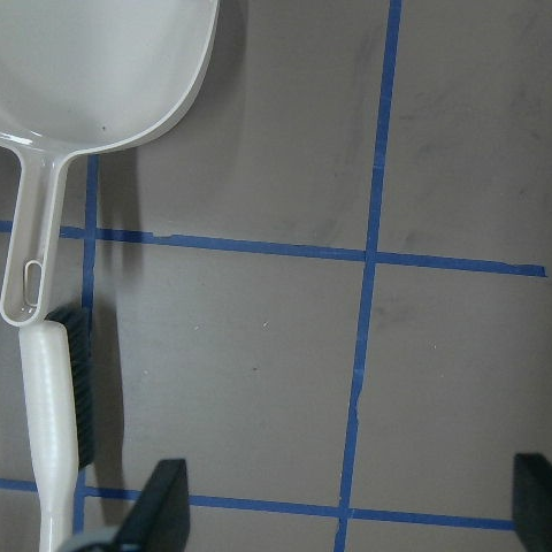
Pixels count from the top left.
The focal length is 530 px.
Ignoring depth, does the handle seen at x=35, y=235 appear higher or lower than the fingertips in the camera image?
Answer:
In the camera image, the handle seen at x=35, y=235 appears higher than the fingertips.
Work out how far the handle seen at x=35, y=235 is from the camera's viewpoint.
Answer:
Approximately 0.398 metres.
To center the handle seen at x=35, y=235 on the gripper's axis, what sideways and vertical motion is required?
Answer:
Move the gripper 0.219 metres left and 0.067 metres up.
